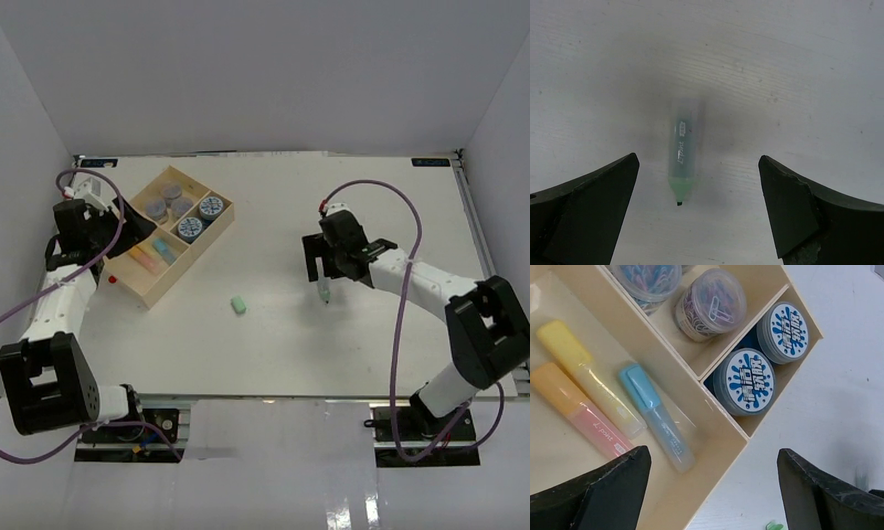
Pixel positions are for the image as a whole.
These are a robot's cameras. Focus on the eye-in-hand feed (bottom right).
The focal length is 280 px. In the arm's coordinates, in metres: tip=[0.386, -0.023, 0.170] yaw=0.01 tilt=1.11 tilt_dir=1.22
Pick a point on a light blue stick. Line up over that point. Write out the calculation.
Light blue stick: pixel (653, 416)
Spot straight below the gripper: (629, 452)
Error right in the picture ≈ 0.015 m
Error up in the picture ≈ 0.035 m
Picture right, in the arm's axes = (cos(yaw), sin(yaw)) = (cos(0.01), sin(0.01)) = (1.000, 0.010)
Picture up, in the arm's axes = (-sin(yaw), cos(yaw)) = (-0.010, 1.000)
Move = error right × picture right + error up × picture up = 0.015 × (1.000, 0.010) + 0.035 × (-0.010, 1.000) = (0.015, 0.035) m
Goal = tip + move = (0.386, -0.023) + (0.015, 0.035) = (0.401, 0.012) m
Length of the move = √(0.015² + 0.035²) = 0.038 m
Lined up before the move (within 0.02 m)? 0.038 ≥ 0.02, so no
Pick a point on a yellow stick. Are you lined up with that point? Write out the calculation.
Yellow stick: pixel (586, 374)
Spot straight below the gripper: (629, 452)
Error right in the picture ≈ -0.045 m
Error up in the picture ≈ 0.066 m
Picture right, in the arm's axes = (cos(yaw), sin(yaw)) = (cos(0.01), sin(0.01)) = (1.000, 0.010)
Picture up, in the arm's axes = (-sin(yaw), cos(yaw)) = (-0.010, 1.000)
Move = error right × picture right + error up × picture up = -0.045 × (1.000, 0.010) + 0.066 × (-0.010, 1.000) = (-0.046, 0.066) m
Goal = tip + move = (0.386, -0.023) + (-0.046, 0.066) = (0.340, 0.043) m
Length of the move = √((-0.046)² + 0.066²) = 0.080 m
Lined up (within 0.02 m)? 0.080 ≥ 0.02, so no
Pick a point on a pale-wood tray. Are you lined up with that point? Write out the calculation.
Pale-wood tray: pixel (735, 435)
Spot straight below the gripper: (629, 452)
Error right in the picture ≈ 0.079 m
Error up in the picture ≈ 0.016 m
Picture right, in the arm's axes = (cos(yaw), sin(yaw)) = (cos(0.01), sin(0.01)) = (1.000, 0.010)
Picture up, in the arm's axes = (-sin(yaw), cos(yaw)) = (-0.010, 1.000)
Move = error right × picture right + error up × picture up = 0.079 × (1.000, 0.010) + 0.016 × (-0.010, 1.000) = (0.079, 0.017) m
Goal = tip + move = (0.386, -0.023) + (0.079, 0.017) = (0.465, -0.006) m
Length of the move = √(0.079² + 0.017²) = 0.081 m
Lined up (within 0.02 m)? 0.081 ≥ 0.02, so no
